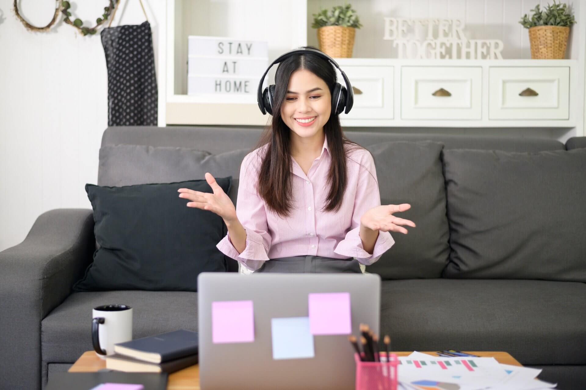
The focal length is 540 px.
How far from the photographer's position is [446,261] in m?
1.89

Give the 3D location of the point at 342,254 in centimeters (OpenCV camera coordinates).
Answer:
(14, 17, 150)

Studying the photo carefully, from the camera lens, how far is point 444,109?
241 cm

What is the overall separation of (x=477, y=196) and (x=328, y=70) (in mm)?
753

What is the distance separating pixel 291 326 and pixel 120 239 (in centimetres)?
103

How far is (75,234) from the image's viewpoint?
1782 mm

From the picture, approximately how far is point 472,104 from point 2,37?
2.24 meters

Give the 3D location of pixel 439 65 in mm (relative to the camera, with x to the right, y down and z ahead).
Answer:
(651, -577, 2391)

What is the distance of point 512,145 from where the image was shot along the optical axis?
2162 mm

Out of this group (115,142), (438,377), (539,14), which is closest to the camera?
(438,377)

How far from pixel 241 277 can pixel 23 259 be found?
954 mm

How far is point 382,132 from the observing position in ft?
7.48

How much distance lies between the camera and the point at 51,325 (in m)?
1.43

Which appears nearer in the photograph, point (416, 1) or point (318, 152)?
point (318, 152)

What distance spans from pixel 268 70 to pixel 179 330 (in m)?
0.71

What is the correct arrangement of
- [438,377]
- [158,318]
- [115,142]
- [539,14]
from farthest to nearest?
[539,14] > [115,142] > [158,318] > [438,377]

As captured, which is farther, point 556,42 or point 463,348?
point 556,42

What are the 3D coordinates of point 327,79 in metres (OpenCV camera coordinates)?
(0.10, -0.32, 1.51)

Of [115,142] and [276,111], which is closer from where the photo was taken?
[276,111]

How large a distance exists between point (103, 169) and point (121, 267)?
446 mm

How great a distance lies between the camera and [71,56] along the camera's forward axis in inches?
103

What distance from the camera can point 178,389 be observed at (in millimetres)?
905

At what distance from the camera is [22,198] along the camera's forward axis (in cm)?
264
